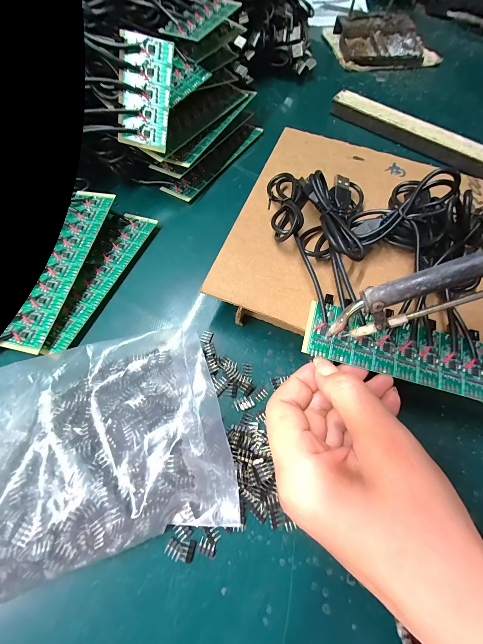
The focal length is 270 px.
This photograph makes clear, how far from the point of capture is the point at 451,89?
0.37m

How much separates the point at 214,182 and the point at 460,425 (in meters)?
0.29

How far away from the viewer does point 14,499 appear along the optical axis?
0.15 metres

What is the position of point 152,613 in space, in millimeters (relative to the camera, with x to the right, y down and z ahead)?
(-46, 152, 145)

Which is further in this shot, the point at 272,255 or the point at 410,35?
the point at 410,35

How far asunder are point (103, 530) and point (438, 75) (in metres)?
0.64

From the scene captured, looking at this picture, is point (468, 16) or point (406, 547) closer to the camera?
point (406, 547)

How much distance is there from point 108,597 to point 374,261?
0.864 ft

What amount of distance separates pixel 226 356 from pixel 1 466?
0.15 m

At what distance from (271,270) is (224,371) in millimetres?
81

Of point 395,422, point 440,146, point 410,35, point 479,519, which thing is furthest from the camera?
point 410,35

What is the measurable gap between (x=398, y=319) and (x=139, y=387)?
0.17 m

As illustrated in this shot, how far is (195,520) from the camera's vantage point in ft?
0.51

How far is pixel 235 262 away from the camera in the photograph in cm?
19.8

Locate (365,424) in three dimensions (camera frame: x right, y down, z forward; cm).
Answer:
(5.7, 4.6, 12.4)

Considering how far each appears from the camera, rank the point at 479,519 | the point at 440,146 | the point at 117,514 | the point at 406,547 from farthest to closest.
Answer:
the point at 440,146 > the point at 479,519 > the point at 117,514 > the point at 406,547

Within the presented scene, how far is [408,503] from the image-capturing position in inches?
4.15

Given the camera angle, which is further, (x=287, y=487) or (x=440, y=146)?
(x=440, y=146)

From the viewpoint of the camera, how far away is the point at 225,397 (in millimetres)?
192

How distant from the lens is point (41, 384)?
0.16 meters

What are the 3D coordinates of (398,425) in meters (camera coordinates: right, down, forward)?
(0.070, 0.045, 0.121)

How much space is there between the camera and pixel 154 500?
0.15 meters

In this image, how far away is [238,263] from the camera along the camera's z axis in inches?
7.80
